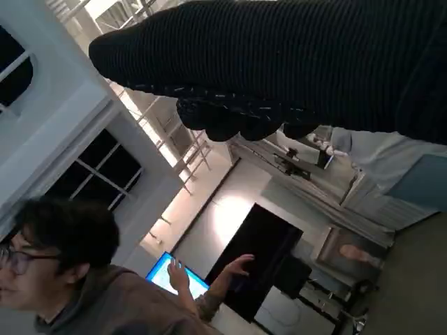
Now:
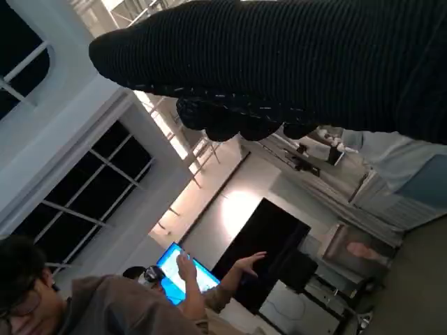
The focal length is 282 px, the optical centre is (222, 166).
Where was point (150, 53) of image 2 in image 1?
on the gripper
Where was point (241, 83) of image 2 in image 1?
on the gripper
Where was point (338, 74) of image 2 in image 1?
on the gripper
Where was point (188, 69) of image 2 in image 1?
on the gripper
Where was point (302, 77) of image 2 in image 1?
on the gripper
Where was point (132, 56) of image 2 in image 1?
on the gripper
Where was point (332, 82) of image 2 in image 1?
on the gripper
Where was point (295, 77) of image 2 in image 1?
on the gripper
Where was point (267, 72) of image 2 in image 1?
on the gripper
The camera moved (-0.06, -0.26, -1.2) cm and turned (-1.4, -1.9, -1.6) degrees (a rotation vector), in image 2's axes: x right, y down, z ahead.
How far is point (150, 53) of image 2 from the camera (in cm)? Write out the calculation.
Match in image 1: it moves with the camera, so can't triangulate
Depth ~ 7.4 cm
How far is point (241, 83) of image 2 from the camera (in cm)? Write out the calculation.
Match in image 1: it moves with the camera, so can't triangulate
Depth ~ 6.7 cm
